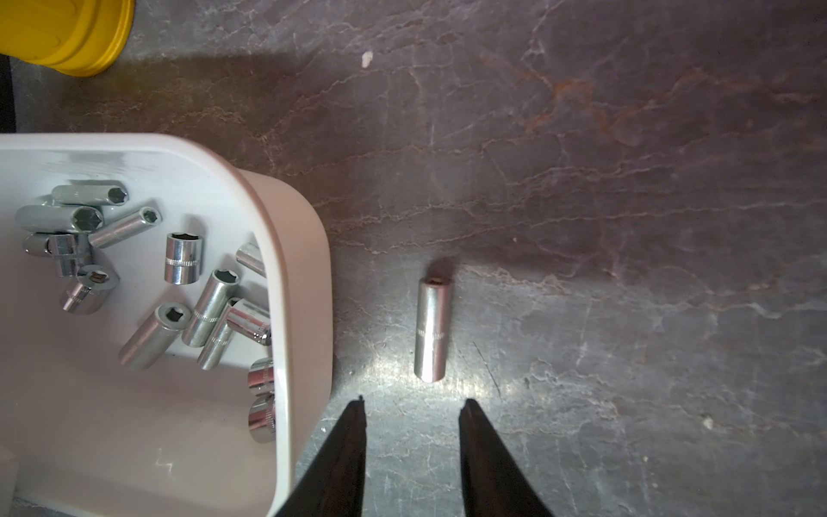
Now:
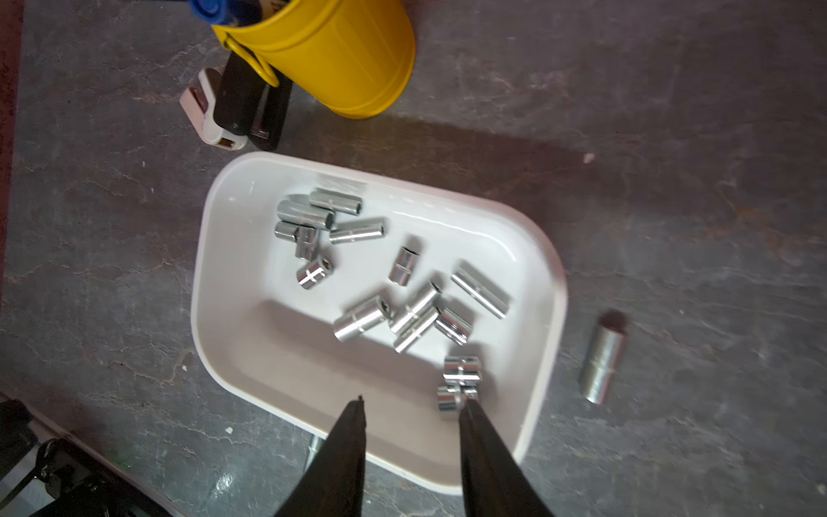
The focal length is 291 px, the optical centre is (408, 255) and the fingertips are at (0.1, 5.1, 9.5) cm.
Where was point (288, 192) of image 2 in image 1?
[36, 194]
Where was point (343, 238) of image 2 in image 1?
[105, 238]
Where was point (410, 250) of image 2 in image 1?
[185, 236]
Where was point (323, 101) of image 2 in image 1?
[28, 60]
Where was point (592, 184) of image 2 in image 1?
[378, 94]
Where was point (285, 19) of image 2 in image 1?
out of view
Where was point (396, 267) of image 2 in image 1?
[167, 262]
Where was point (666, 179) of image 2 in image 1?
[463, 65]
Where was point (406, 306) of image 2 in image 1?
[194, 308]
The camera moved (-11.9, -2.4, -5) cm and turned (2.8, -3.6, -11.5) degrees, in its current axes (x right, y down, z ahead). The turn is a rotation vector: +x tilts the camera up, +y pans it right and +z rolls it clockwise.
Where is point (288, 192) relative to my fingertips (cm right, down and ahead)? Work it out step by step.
Same point in image 1: (36, 194)
Lens distortion: small
With the camera's turn undone = (36, 194) rotated by (-2.8, 3.6, 11.5) degrees = (101, 148)
Shift in x = 101 - 288 = -187 px
Pixels from centre = 101 - 408 = -307 px
Depth = (focal length * move right - pixels from centre * move ahead) / shift = (291 * (-11.9) - (-307) * (-5)) / (-187) = (-3462.9 - 1535) / (-187) = -4997.9 / (-187) = 26.7 cm
Right of the camera: about -11.0 cm
Down from the camera: about -5.4 cm
From the fingertips = (right, down, depth) - fingertips = (-11.0, -5.4, 26.7) - (0.1, 5.1, 9.5) = (-11.1, -10.5, 17.2) cm
Is that point where the fingertips would close? no
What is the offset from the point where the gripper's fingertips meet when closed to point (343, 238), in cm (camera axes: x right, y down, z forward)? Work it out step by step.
Same point in image 1: (105, 238)
Lens distortion: small
With the camera's turn undone = (105, 238) rotated by (-2.8, 3.6, 11.5) degrees = (150, 198)
Shift in x = 150 - 343 = -193 px
Pixels from centre = 150 - 408 = -258 px
Depth = (focal length * move right - pixels from centre * move ahead) / shift = (291 * (-11.9) - (-258) * (-5)) / (-193) = (-3462.9 - 1290) / (-193) = -4752.9 / (-193) = 24.6 cm
Right of the camera = (x - centre x) * depth / focal length = (343 - 408) * 24.6 / 291 = -5.5 cm
Down from the camera = (y - centre y) * depth / focal length = (238 - 255) * 24.6 / 291 = -1.4 cm
From the fingertips = (right, down, depth) - fingertips = (-5.5, -1.4, 24.6) - (0.1, 5.1, 9.5) = (-5.6, -6.5, 15.1) cm
Is that point where the fingertips would close? no
